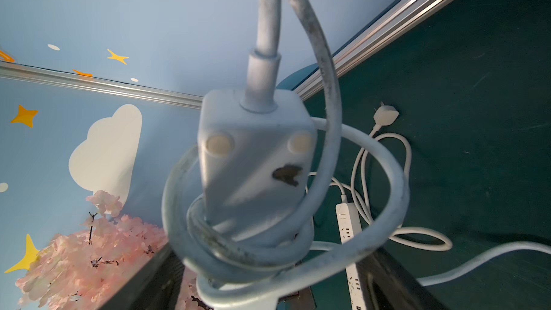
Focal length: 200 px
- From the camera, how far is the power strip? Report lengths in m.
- The range from the camera to the power strip is 0.423 m.
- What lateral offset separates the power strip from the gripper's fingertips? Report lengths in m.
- I need to move sideways to line up with the power strip, and the move is 0.168 m to the right.
